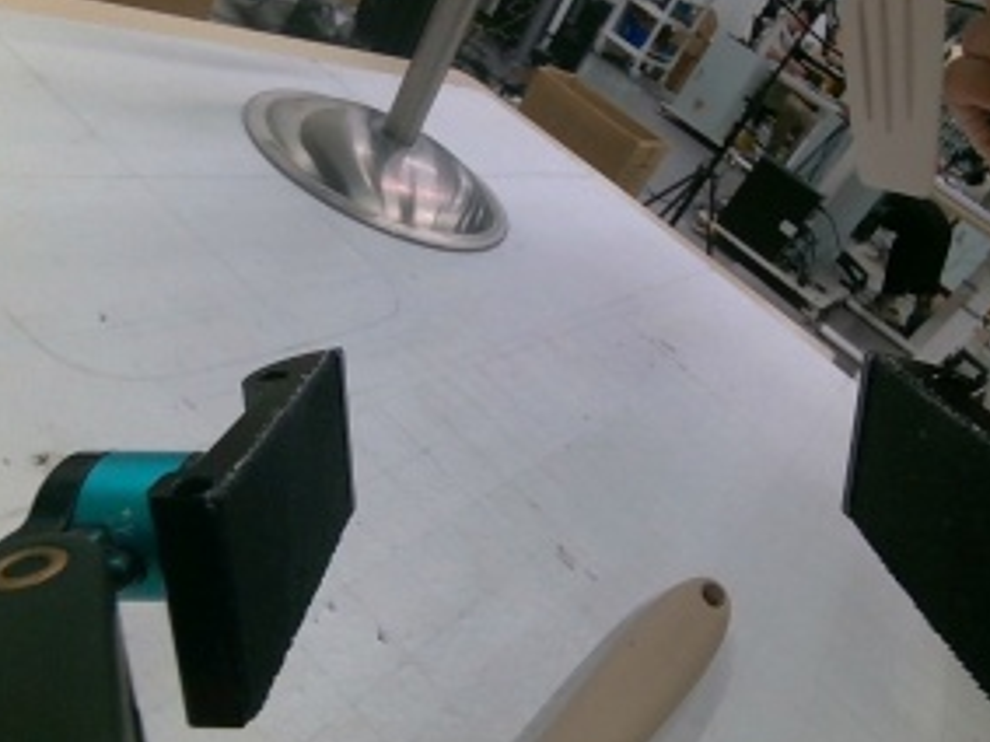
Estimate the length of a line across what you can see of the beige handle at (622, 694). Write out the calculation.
Physical size ≈ 2.1 cm
Edges: (593, 669), (660, 726)
Apparent size = sqrt((660 - 593)^2 + (726 - 669)^2) = 88 px
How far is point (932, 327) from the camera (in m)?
3.032
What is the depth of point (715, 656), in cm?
24.3
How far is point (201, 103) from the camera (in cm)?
36.0
